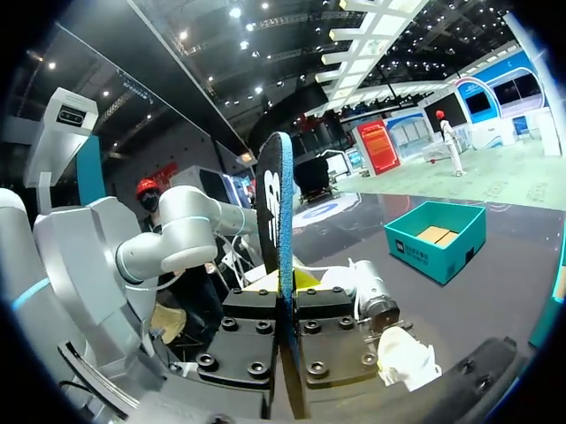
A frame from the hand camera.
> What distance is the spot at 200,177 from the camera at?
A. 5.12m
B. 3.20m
A. 5.12m
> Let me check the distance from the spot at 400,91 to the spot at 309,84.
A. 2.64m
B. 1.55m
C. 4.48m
C. 4.48m
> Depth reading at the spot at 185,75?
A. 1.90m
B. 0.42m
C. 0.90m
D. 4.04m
D. 4.04m
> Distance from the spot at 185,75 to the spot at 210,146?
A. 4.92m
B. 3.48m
B. 3.48m
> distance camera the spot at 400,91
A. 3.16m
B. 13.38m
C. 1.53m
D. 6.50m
D. 6.50m
